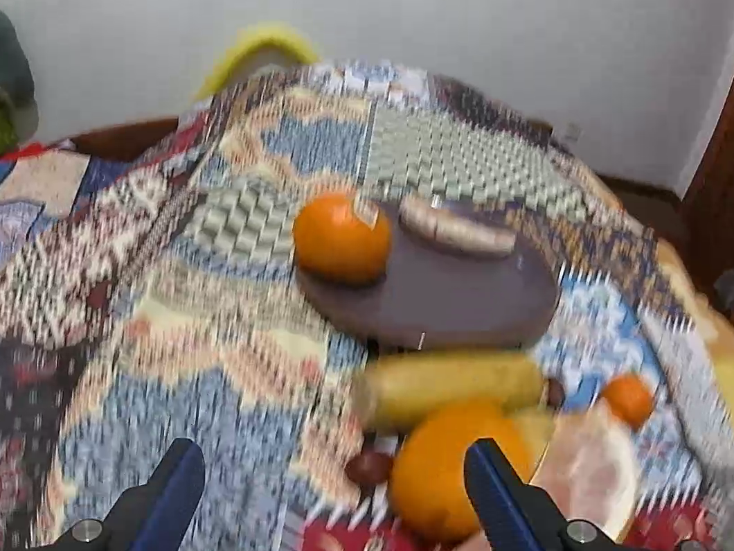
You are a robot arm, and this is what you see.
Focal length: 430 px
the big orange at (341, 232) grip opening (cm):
6.4
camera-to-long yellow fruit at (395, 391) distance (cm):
20.4
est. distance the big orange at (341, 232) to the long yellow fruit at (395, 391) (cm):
10.8
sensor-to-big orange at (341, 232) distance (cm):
25.7
